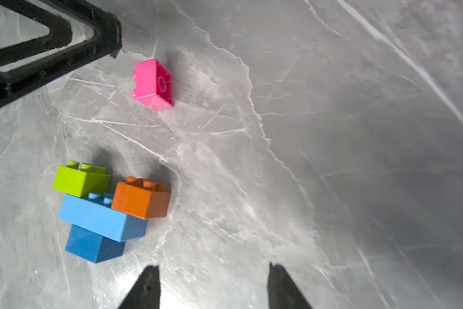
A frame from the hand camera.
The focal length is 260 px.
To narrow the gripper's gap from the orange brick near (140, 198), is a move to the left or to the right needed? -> left
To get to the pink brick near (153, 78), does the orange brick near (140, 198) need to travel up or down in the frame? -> up
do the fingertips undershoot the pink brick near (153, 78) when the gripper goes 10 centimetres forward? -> yep
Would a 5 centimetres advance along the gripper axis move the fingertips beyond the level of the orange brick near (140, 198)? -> nope
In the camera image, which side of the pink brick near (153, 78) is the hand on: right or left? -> right
